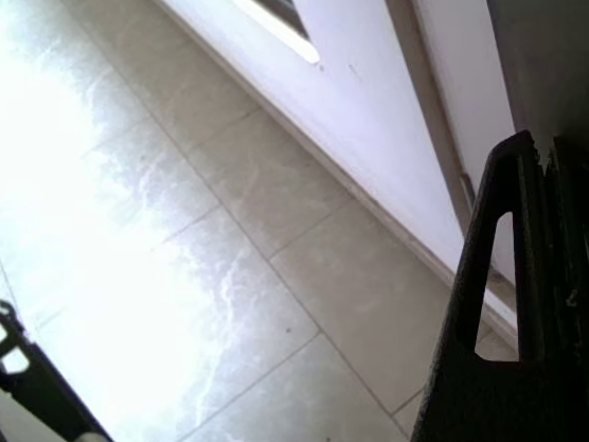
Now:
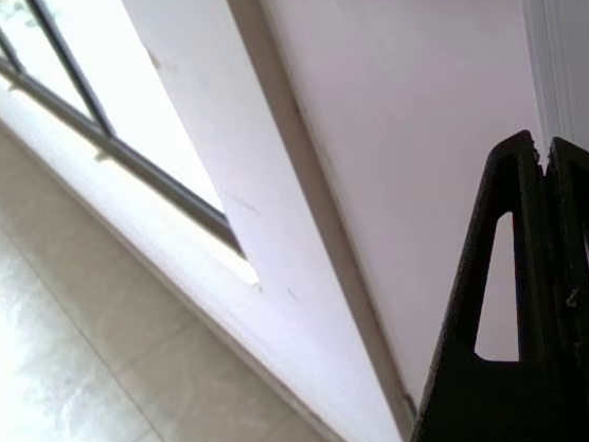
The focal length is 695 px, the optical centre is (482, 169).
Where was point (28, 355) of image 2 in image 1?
[104, 133]
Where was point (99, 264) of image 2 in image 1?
[164, 51]
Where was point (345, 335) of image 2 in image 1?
[406, 110]
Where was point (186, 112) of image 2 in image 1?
out of view
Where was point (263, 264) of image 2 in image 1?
[324, 39]
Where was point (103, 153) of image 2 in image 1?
out of view
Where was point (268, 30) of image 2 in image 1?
out of view
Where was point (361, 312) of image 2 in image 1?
[423, 85]
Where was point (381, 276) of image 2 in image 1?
[445, 44]
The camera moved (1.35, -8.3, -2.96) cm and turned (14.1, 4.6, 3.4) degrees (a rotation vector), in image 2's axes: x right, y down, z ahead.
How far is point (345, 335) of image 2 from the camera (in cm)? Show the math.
In image 1: (406, 110)
Lens distortion: small
Corrected for the turn = (406, 110) rotated by (-14.1, -4.6, -3.4) degrees = (349, 289)
Parallax in y = 289 - 335 = -46 px
Pixels from centre = 289 - 169 = 120 px
Depth = (focal length · move down - pixels from centre · move ahead) / parallax = (695 · (-8.3) - 120 · (-2.96)) / (-46) = (-5768.5 - (-355.2)) / (-46) = -5413.3 / (-46) = 117.7 cm
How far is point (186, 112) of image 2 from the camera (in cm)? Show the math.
In image 1: out of view, so can't triangulate
Depth by eye ≈ 114.4 cm
